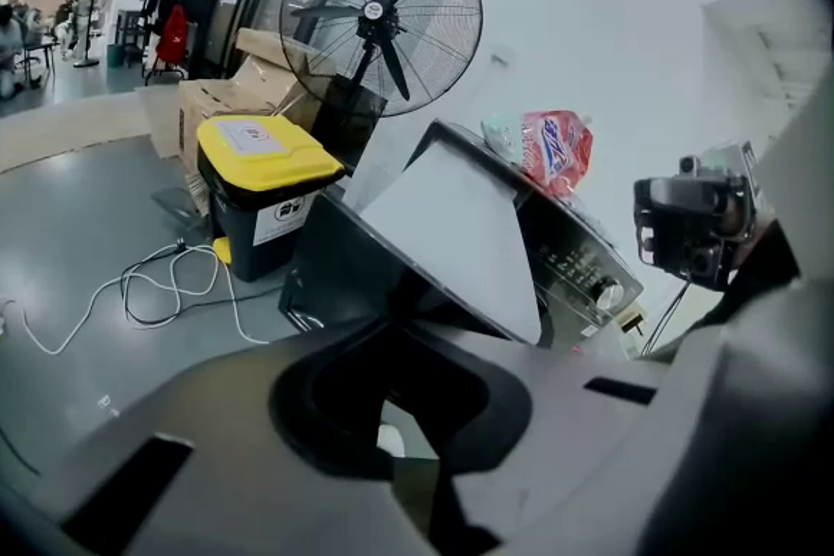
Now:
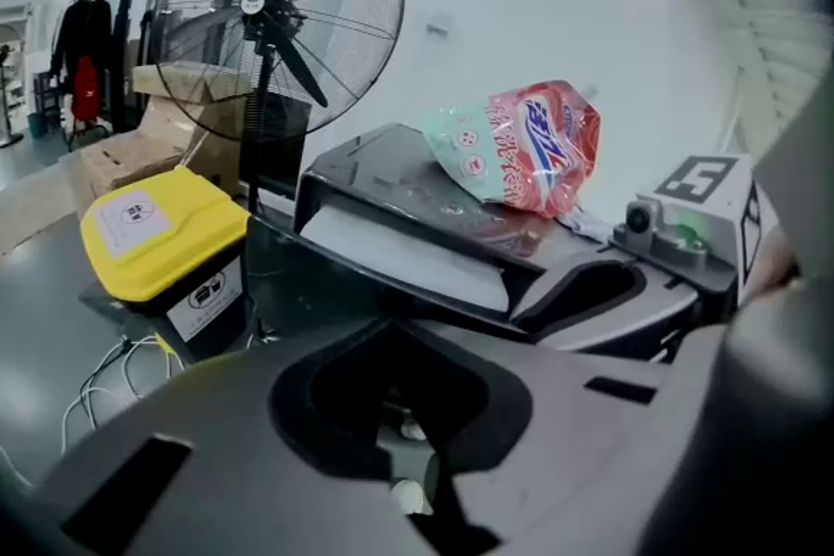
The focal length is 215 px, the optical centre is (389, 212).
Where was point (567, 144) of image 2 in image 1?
[568, 149]
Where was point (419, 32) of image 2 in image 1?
[485, 59]
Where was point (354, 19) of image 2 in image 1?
[438, 39]
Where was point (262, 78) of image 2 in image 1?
[360, 67]
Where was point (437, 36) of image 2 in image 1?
[499, 65]
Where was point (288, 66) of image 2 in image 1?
[386, 63]
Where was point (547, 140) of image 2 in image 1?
[554, 142]
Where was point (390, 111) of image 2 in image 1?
[452, 113]
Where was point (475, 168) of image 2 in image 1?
[508, 146]
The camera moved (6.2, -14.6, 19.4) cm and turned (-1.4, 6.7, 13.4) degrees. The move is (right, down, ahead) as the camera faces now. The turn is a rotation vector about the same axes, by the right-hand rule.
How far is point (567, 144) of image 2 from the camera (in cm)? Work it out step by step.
Same point in image 1: (568, 149)
Lens distortion: too large to triangulate
Depth by eye ≈ 26.1 cm
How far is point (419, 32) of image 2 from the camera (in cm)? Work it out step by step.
Same point in image 1: (485, 59)
Lens distortion: too large to triangulate
Depth by eye ≈ 67.1 cm
